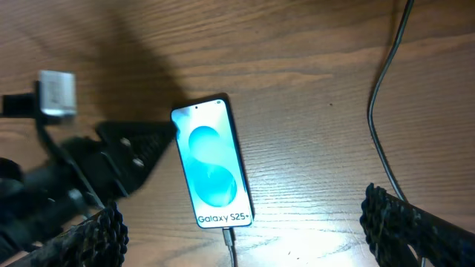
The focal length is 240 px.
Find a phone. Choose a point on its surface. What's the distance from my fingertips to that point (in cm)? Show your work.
Where the fingertips would meet: at (234, 220), depth ~ 9.5 cm
Phone: at (206, 138), depth ~ 28.5 cm
Ahead = object depth - fingertip depth = 28.5 - 9.5 = 19.0 cm
Right of the fingertips ~ -3.3 cm
Down from the fingertips ~ -2.8 cm
Total distance = sqrt(ahead**2 + right**2 + down**2) = sqrt(19.0**2 + (-3.3)**2 + (-2.8)**2) = 19.5 cm
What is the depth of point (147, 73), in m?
0.300
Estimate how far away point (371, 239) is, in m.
0.089
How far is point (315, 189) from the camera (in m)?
0.271
